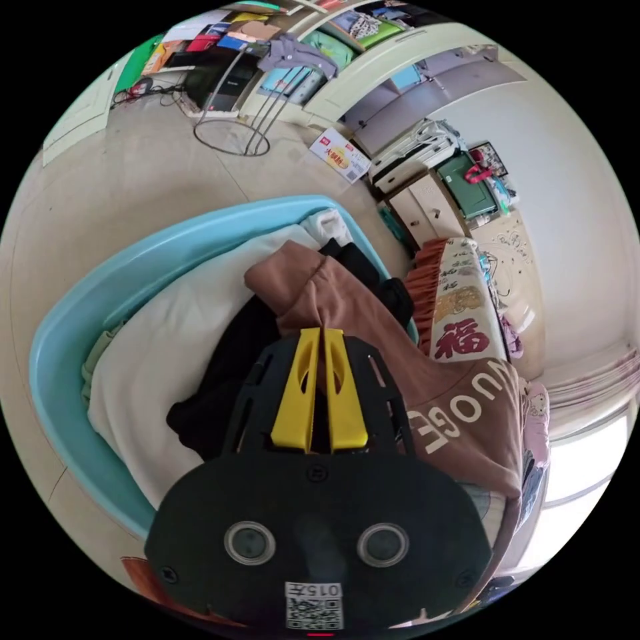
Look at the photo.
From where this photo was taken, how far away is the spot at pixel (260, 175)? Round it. 27in
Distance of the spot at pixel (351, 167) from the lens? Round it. 45in
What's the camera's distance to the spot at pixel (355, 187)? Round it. 50in
